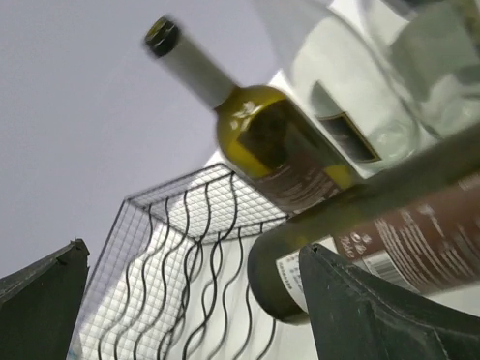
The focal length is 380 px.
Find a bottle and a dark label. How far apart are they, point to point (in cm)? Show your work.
Bottle: pixel (268, 138), depth: about 28.7 cm
Dark label: pixel (453, 238), depth: about 16.1 cm
Gap in the image plane: about 8.8 cm
Depth gap = 28.7 - 16.1 = 12.6 cm
Distance = sqrt(gap in the image plane^2 + depth gap^2) = sqrt(8.8^2 + 12.6^2) = 15.4 cm
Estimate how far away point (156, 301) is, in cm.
61.5
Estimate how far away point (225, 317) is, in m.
0.48
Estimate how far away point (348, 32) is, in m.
0.34
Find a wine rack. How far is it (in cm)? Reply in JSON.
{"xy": [168, 298], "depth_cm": 59.5}
